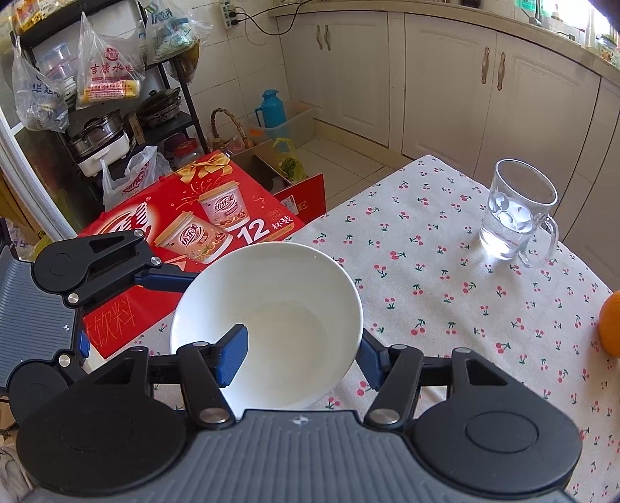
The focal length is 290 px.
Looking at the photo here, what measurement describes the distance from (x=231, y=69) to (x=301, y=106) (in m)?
0.48

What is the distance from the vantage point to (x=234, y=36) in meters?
1.16

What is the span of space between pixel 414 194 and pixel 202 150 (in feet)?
3.74

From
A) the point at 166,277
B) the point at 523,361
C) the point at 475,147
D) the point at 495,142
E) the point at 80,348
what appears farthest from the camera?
the point at 475,147

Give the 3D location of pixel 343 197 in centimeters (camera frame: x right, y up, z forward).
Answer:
(19.3, 31.0, 127.0)

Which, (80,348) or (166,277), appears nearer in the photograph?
(80,348)

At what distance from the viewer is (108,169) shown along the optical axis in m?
0.92

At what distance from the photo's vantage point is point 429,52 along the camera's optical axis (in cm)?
77.1

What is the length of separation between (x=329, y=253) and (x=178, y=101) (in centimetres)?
122.9

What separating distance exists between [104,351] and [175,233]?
0.21 metres

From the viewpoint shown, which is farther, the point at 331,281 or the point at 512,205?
the point at 512,205

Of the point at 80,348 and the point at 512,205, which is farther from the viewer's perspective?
the point at 512,205

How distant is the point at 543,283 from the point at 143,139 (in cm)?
134.2

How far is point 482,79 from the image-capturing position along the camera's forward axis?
682 mm

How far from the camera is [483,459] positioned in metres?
0.04

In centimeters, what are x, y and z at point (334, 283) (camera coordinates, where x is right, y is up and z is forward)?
(1.8, -1.0, 15.3)

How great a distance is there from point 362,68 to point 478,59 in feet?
1.90

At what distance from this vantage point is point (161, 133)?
1.05m

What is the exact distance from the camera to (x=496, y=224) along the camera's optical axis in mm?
261

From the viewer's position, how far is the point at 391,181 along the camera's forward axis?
39.1 centimetres

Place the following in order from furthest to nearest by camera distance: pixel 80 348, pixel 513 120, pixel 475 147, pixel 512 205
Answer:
pixel 475 147, pixel 513 120, pixel 512 205, pixel 80 348

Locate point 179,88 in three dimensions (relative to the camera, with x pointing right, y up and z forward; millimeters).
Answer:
(-555, 813, 1058)

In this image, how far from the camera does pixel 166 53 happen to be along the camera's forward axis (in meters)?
0.75
